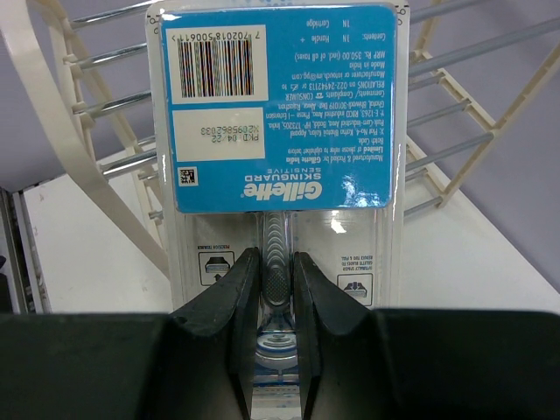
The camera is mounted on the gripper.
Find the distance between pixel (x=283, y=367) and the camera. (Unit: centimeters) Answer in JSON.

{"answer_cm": 14.2}

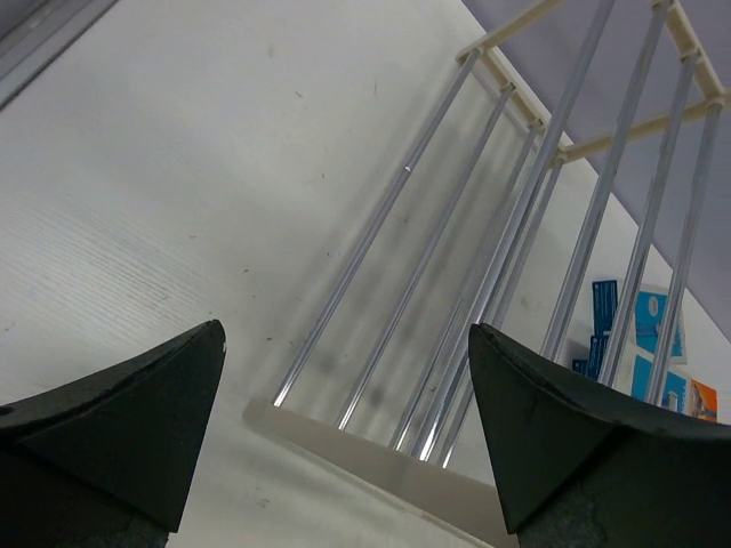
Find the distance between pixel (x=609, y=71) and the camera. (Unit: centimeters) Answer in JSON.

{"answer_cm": 52.0}

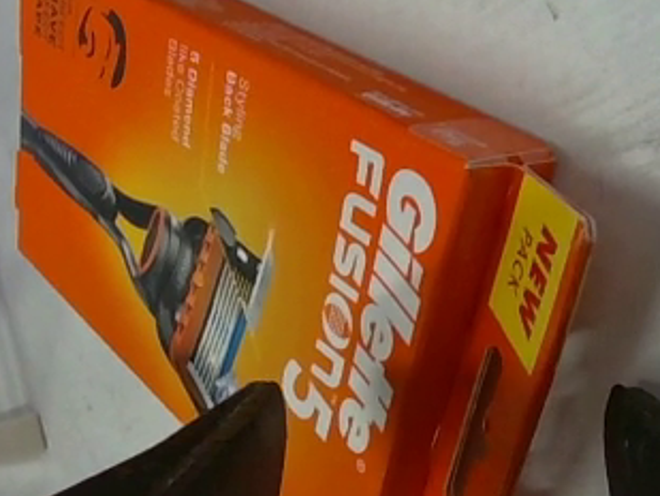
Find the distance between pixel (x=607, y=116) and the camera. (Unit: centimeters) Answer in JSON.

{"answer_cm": 14.1}

